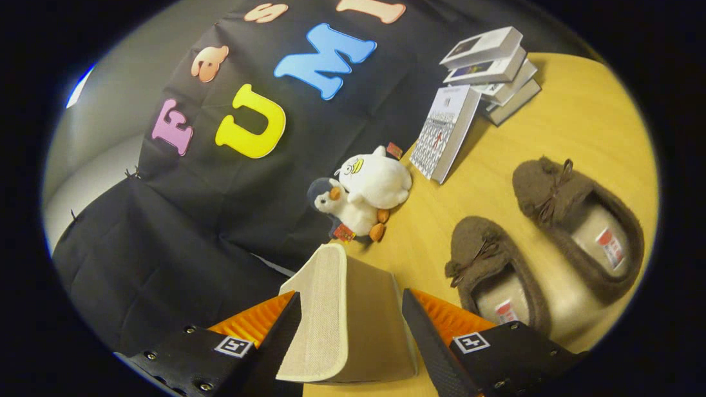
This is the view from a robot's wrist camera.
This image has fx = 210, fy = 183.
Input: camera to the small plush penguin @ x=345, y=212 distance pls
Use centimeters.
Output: 54.1
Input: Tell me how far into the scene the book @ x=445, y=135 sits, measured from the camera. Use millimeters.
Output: 409
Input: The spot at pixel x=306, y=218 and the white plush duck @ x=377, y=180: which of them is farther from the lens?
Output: spot at pixel x=306, y=218
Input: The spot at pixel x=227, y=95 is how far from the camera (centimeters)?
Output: 70.9
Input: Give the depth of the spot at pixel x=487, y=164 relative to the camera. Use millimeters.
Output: 334
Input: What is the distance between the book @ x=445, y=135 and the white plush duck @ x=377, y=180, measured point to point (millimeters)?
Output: 205
